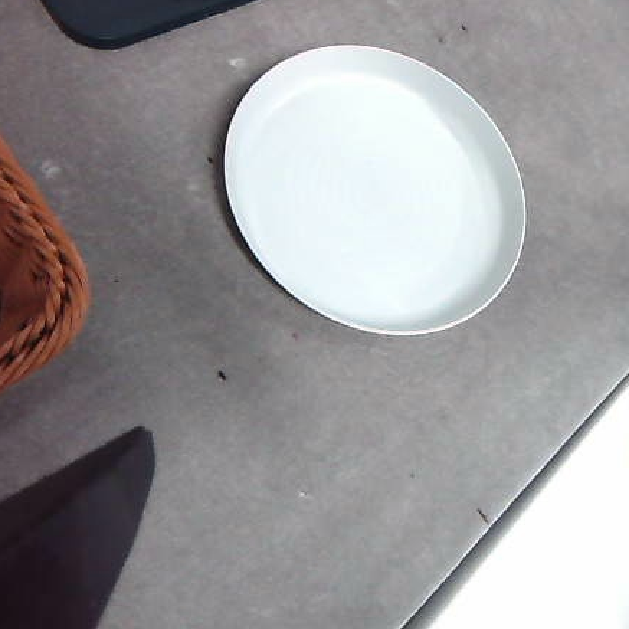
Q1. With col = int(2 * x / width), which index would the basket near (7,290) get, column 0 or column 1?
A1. column 0

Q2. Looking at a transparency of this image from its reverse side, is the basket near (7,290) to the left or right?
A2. right

